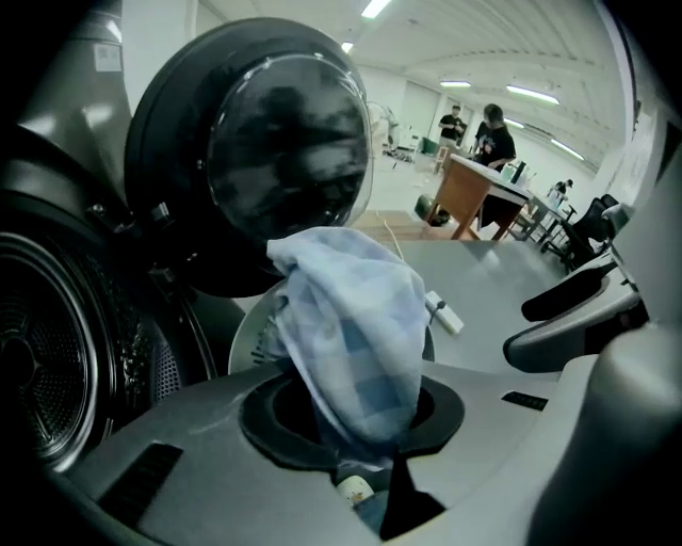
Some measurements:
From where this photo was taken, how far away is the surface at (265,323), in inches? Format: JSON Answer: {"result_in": 12.1}
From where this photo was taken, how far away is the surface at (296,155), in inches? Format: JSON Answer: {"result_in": 7.1}
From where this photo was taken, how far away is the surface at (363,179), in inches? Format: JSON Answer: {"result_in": 13.3}
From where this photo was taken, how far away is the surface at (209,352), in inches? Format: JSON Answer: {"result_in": 8.2}
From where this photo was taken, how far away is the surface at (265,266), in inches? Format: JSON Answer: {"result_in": 8.5}
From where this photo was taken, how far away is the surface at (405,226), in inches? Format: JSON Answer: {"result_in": 47.4}
